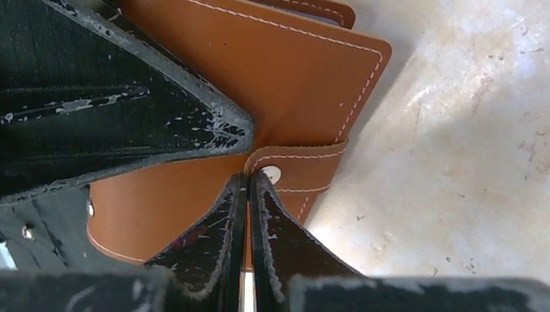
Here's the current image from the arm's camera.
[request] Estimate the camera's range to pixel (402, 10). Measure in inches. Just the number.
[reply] 5.8
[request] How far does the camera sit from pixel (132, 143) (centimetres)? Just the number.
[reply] 12.7
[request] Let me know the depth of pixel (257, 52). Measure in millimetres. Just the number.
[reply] 125
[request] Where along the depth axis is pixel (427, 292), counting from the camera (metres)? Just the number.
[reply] 0.034
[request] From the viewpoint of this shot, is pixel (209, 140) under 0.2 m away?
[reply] Yep.
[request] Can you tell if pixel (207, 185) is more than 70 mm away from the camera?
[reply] Yep.
